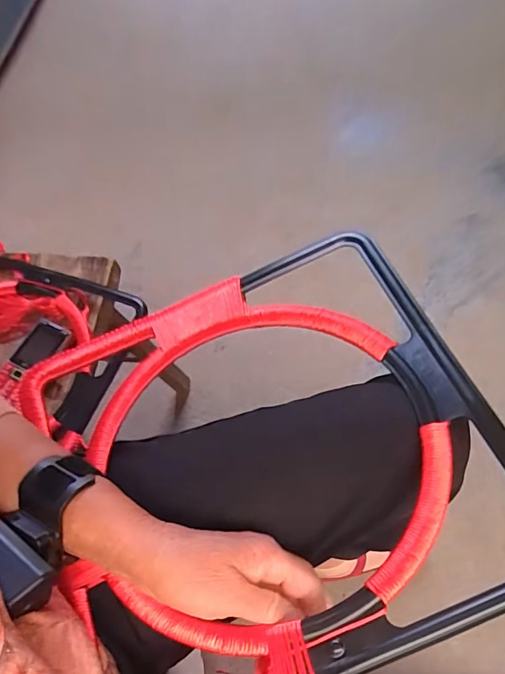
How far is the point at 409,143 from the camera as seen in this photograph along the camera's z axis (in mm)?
1711

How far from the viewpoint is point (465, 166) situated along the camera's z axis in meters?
1.381

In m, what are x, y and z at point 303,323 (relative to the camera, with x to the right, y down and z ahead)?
(0.045, 0.001, 0.403)

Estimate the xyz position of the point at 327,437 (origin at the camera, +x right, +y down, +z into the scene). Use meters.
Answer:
(0.061, 0.086, 0.352)

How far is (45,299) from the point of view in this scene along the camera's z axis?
71.9 cm

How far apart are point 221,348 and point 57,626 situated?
844mm

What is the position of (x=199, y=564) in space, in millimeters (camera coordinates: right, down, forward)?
(-31, 137, 245)

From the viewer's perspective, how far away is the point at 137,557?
0.810 feet

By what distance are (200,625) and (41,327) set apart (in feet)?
1.713

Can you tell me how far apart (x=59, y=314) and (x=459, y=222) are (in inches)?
37.67

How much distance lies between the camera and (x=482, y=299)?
1.041 meters

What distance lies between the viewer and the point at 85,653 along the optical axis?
24.4cm

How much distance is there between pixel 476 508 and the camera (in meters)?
0.795

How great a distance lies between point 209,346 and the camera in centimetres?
107.2

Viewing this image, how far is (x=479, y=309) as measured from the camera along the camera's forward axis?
40.34 inches
